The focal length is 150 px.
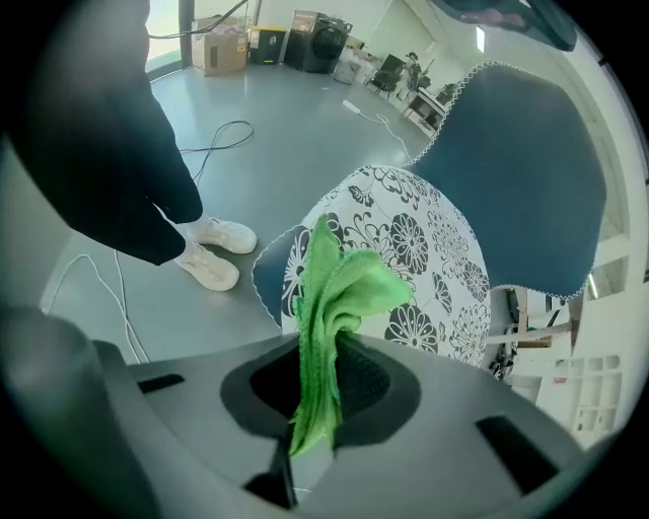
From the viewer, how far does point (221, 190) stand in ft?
1.852

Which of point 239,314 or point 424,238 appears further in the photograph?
point 239,314

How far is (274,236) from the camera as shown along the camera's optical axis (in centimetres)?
58.3

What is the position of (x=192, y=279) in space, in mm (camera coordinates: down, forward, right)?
(78, 446, -472)

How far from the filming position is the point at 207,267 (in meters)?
0.419

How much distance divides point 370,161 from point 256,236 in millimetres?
881

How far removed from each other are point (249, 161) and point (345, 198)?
0.746 metres

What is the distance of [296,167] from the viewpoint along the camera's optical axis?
0.709m

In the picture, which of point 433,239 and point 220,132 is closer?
point 433,239

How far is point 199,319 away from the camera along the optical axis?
16.42 inches

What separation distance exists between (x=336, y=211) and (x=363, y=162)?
0.958 meters

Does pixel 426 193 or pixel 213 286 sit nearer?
pixel 426 193

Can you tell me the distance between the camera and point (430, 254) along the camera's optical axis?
0.199 metres

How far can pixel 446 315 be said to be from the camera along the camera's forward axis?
0.611 feet

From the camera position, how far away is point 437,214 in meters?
0.226

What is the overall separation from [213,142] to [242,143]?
0.570ft

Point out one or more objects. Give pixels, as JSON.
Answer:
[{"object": "green cloth", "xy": [340, 290]}]

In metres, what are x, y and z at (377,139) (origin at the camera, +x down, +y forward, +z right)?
(-0.983, 1.042, 0.449)
